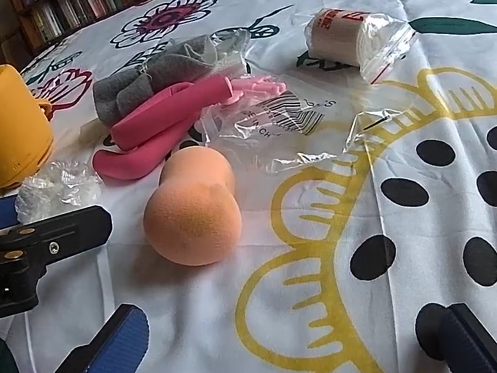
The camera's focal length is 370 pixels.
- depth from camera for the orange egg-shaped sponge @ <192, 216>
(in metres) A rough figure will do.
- It's roughly 0.13 metres from the lens.
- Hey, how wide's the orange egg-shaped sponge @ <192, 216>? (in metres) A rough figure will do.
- Around 0.04 metres across.
